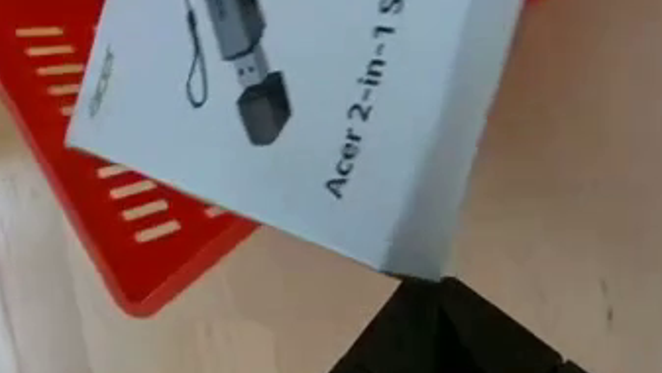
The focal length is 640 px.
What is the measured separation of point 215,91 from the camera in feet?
0.430

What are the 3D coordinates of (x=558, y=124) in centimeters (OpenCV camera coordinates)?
(5.7, -1.6, 15.8)

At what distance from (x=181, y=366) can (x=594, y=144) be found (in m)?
0.159

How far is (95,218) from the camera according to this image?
0.166 m

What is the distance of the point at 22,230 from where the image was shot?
263 mm

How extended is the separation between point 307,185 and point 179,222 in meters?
0.071

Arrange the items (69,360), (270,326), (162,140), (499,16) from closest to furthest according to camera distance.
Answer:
(499,16) < (162,140) < (270,326) < (69,360)

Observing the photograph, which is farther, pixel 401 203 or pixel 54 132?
pixel 54 132

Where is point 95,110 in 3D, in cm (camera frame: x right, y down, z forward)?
(-5.9, -1.9, 16.1)

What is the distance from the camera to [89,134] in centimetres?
16.2

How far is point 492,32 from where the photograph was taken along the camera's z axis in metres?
0.097

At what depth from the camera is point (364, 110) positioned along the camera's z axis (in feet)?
0.347

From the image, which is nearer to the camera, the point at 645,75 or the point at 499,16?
the point at 499,16

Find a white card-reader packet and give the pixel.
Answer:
(305, 20)

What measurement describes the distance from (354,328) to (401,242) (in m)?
0.101

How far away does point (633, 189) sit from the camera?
0.498ft

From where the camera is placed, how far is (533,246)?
0.541ft
